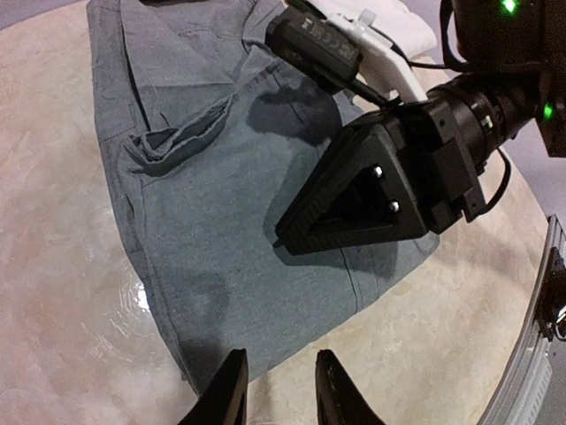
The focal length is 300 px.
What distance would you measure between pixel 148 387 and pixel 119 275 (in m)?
0.079

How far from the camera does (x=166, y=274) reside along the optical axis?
0.156m

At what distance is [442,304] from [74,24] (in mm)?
521

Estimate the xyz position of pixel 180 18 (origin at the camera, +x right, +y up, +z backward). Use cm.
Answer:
(-11.2, 21.1, -27.8)

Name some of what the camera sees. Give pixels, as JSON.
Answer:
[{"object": "grey shirt", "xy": [221, 204]}]

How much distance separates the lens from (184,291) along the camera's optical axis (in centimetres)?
15.5

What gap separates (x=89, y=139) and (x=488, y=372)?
1.551 feet

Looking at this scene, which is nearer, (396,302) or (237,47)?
(396,302)

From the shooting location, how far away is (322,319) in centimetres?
19.1

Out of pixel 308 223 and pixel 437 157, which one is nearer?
pixel 437 157

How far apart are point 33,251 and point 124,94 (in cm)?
14.4

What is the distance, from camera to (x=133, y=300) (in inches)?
7.15

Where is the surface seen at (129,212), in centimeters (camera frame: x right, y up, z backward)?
(-10.9, -0.3, -19.8)

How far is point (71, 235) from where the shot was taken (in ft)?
0.595

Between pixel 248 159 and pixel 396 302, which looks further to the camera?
pixel 396 302

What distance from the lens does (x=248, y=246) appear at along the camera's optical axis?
18.1cm

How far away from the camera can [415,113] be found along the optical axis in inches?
5.39

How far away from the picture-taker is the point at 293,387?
193mm
